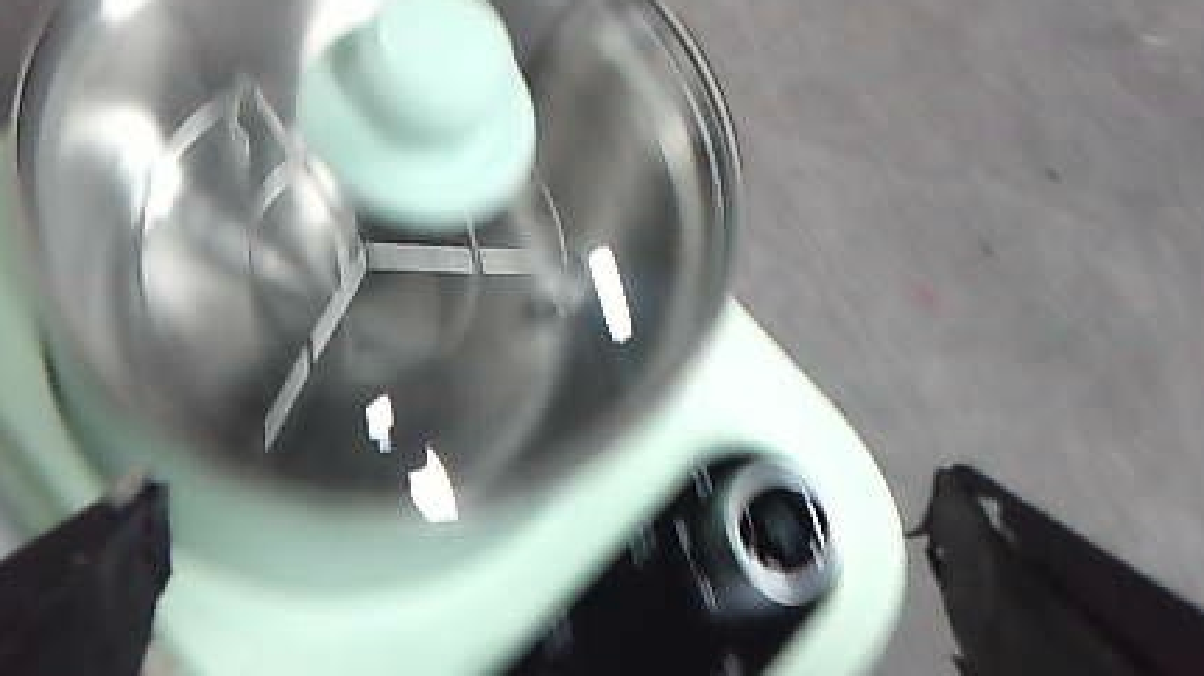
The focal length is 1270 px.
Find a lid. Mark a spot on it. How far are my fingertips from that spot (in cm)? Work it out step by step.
Where the fingertips would meet: pixel (561, 512), depth ≈ 12.3 cm
Lid: pixel (378, 194), depth ≈ 24.9 cm
Ahead = object depth - fingertip depth = 24.9 - 12.3 = 12.6 cm
Right of the fingertips ≈ -3.5 cm
Down from the fingertips ≈ -3.2 cm
Straight-line distance = √(ahead² + right² + down²) = √(12.6² + (-3.5)² + (-3.2)²) = 13.5 cm
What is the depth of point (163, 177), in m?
0.28
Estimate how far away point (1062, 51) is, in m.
0.56
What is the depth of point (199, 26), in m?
0.29
